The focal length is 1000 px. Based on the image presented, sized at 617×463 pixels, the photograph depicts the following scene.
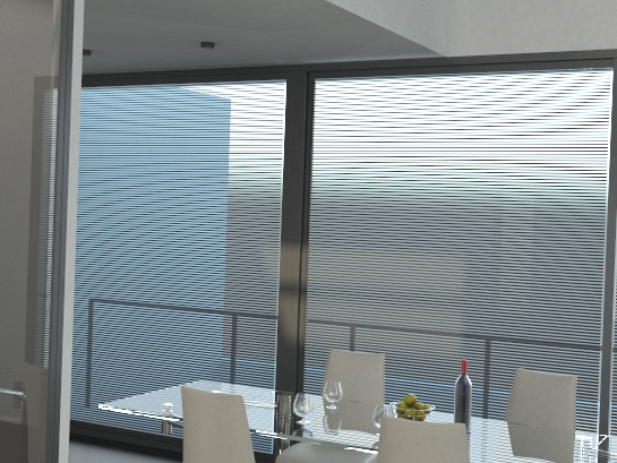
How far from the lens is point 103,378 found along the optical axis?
737cm

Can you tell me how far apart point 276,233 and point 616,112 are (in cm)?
226

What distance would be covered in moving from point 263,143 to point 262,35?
1266 millimetres

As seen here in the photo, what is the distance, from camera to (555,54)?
5.91 metres

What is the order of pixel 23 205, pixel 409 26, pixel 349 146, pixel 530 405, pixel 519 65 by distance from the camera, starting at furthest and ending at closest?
pixel 349 146
pixel 519 65
pixel 409 26
pixel 530 405
pixel 23 205

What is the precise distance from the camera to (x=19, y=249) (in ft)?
10.2

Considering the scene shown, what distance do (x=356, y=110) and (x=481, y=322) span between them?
1.55 metres

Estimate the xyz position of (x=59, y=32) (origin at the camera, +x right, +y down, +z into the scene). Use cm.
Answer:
(-81, -65, 323)

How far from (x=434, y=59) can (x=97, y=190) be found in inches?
106

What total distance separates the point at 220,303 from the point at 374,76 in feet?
6.15

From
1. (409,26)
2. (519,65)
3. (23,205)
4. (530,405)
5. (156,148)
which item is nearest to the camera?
(23,205)

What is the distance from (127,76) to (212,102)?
76 centimetres

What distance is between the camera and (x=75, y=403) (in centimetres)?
746

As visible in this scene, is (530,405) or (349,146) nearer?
(530,405)

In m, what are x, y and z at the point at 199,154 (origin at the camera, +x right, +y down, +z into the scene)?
(-0.76, -0.54, 7.00)

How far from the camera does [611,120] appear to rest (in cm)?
577

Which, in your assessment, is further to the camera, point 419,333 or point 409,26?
point 419,333

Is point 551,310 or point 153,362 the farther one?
point 153,362

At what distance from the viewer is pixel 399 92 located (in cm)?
632

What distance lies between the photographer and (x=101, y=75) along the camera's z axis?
7365 millimetres

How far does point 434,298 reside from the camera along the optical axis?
6.22m

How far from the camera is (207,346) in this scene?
22.8 feet

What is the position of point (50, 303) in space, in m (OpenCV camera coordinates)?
(-0.85, 0.24, 3.24)
